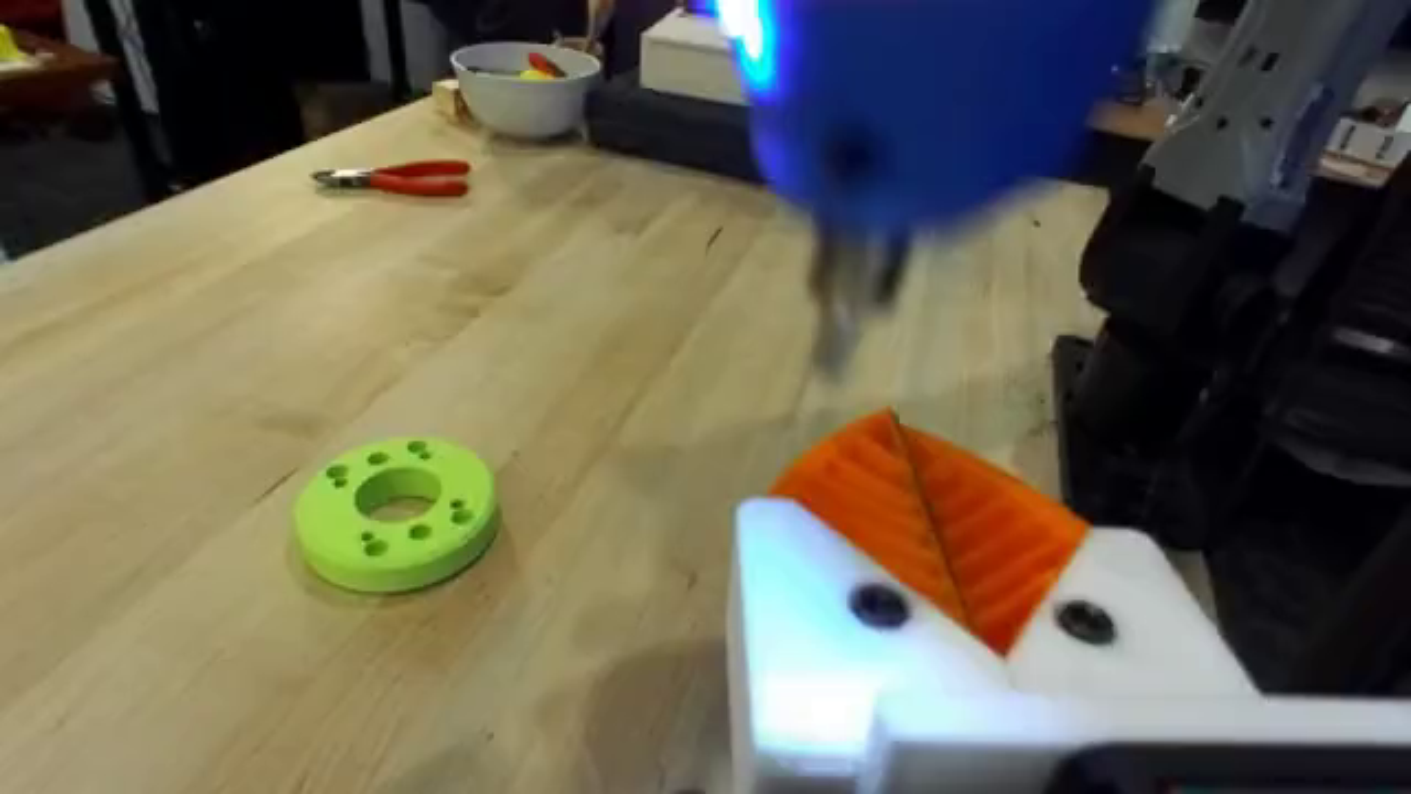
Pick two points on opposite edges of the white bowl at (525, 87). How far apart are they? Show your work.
Actual size: about 13.0 cm
Edge pixels: (459, 91), (589, 91)
Size in the image = 589 - 459 = 130 px
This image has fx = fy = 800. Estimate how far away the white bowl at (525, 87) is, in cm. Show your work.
Depth = focal length * actual size / size in the image = 800 * 13.0 / 130 = 80.0 cm
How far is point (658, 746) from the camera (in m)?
0.303
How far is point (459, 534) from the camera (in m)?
0.356
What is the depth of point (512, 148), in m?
0.822
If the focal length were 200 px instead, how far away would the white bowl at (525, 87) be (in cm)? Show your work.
Depth = focal length * actual size / size in the image = 200 * 13.0 / 130 = 20.0 cm
